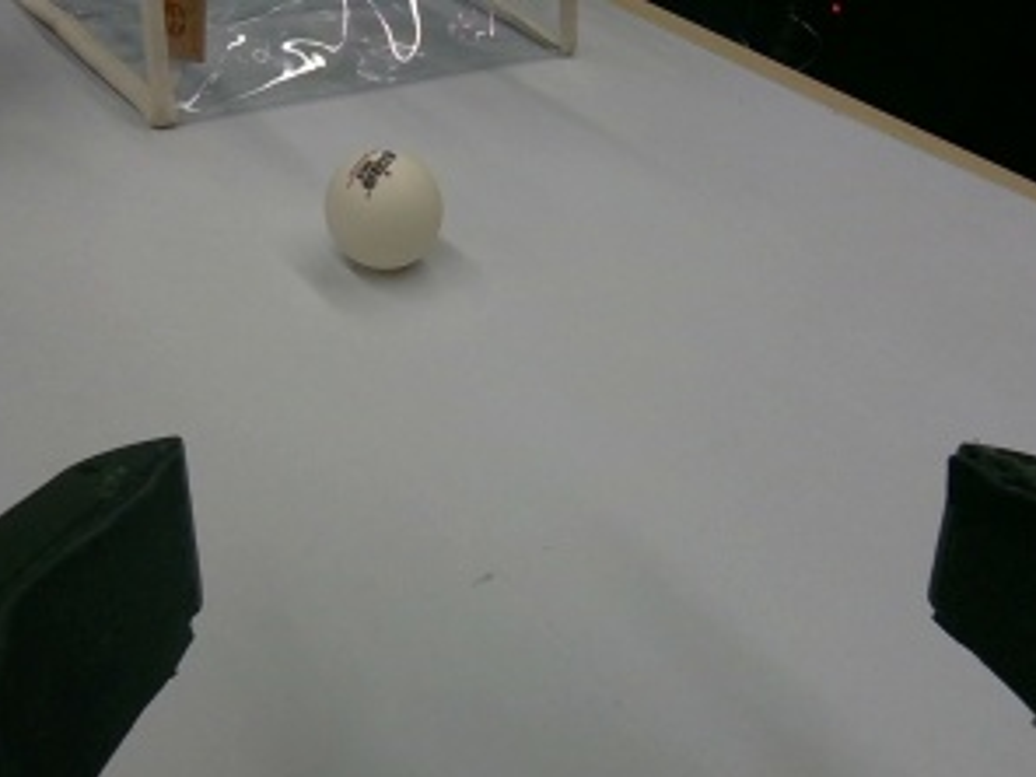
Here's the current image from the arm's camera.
<question>Give me the width of the white ping-pong ball near (383, 201), please. [centimetres] Just the number.</question>
<answer>3.8</answer>
<question>What's the camera's distance to the white ping-pong ball near (383, 201) (centimetres)? Just the number.</question>
<answer>24.1</answer>
